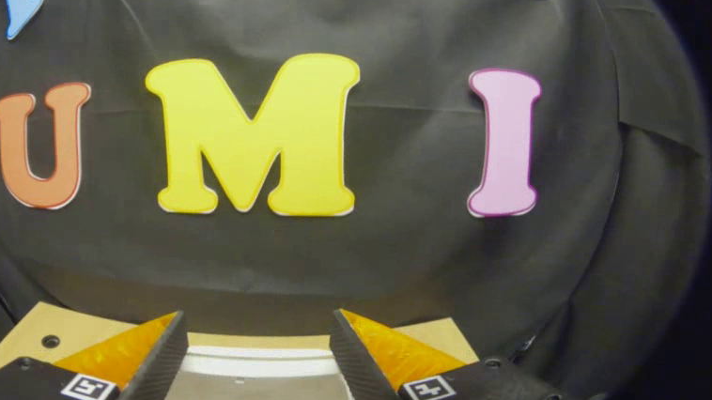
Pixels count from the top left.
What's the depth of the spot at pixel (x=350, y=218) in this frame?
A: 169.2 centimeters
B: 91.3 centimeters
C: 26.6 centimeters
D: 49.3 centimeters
D
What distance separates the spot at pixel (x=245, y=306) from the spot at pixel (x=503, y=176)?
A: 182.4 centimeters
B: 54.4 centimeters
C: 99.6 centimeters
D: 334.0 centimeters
B
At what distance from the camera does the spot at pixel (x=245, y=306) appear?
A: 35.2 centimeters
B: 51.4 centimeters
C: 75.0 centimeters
B
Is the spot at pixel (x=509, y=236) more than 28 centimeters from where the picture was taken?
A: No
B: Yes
B
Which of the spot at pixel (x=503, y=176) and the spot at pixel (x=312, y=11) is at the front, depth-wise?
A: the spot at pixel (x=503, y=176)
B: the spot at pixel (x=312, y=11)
B
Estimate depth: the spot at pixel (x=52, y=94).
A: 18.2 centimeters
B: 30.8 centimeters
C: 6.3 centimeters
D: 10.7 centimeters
B
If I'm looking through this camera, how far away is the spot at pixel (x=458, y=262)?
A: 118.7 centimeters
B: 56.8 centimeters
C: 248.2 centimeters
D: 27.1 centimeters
B
